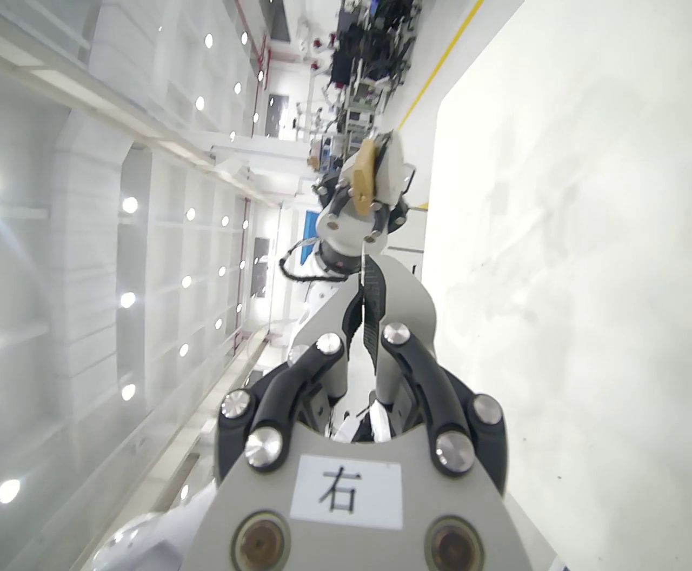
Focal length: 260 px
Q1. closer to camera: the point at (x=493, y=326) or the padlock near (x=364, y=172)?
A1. the padlock near (x=364, y=172)

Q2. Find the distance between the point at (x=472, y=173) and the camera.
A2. approx. 40.2 cm

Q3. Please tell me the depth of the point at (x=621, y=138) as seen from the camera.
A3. approx. 18.3 cm

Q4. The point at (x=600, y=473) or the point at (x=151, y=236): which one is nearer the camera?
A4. the point at (x=600, y=473)

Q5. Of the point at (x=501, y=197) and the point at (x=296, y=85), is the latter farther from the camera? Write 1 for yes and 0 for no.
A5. 1

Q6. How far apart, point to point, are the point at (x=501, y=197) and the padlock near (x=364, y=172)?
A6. approx. 24.3 cm

